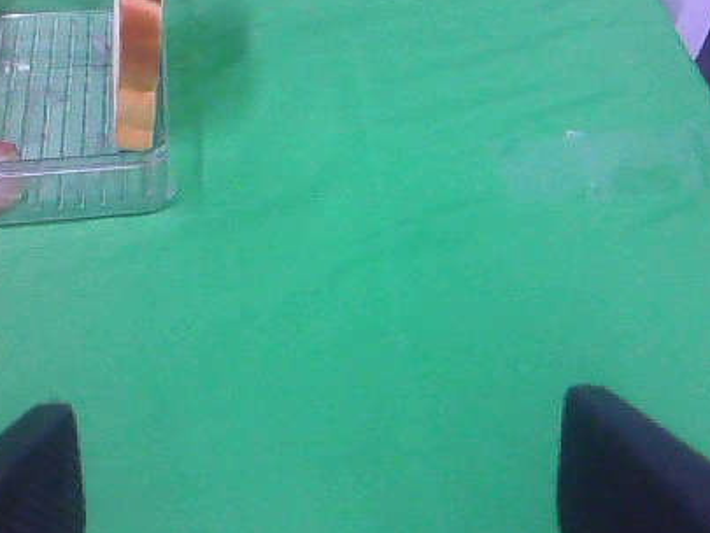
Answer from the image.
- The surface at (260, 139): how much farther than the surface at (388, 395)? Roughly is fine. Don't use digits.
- nine centimetres
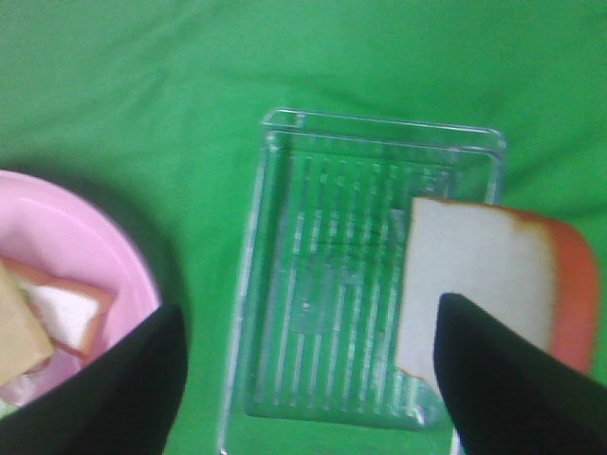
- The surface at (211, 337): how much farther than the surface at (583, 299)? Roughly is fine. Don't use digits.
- thirteen centimetres
